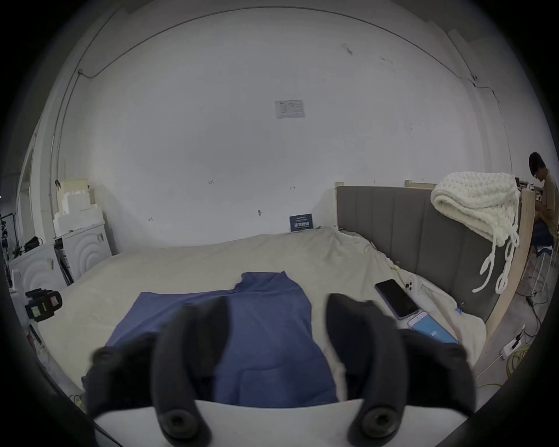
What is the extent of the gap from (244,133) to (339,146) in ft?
2.447

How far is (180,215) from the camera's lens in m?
1.185

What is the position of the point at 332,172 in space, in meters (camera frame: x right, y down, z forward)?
(0.412, -0.407, 1.220)

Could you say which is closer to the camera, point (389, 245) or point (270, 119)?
point (389, 245)

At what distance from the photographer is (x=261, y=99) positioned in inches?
41.47

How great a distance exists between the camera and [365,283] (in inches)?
19.02

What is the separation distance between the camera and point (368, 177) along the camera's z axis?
1247 mm

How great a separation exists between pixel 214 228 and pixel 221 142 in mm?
668

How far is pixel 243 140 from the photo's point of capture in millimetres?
1118

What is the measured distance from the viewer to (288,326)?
37.5cm

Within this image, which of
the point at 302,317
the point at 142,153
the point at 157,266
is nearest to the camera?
the point at 302,317

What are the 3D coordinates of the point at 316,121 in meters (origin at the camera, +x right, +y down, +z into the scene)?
(0.287, -0.805, 1.127)

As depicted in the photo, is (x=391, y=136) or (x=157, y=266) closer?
(x=157, y=266)

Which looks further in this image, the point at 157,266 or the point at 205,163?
the point at 205,163

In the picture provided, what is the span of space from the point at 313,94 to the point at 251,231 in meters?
1.242

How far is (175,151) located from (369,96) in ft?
5.777

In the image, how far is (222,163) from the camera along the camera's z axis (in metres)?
1.141

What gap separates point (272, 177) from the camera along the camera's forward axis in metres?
1.197

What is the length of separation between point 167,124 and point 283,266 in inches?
56.39

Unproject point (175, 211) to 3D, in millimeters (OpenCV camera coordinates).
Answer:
(-855, -99, 1175)

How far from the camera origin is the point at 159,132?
1018 mm

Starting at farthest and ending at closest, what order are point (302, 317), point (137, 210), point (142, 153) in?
point (137, 210)
point (142, 153)
point (302, 317)

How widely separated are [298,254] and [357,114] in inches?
50.37
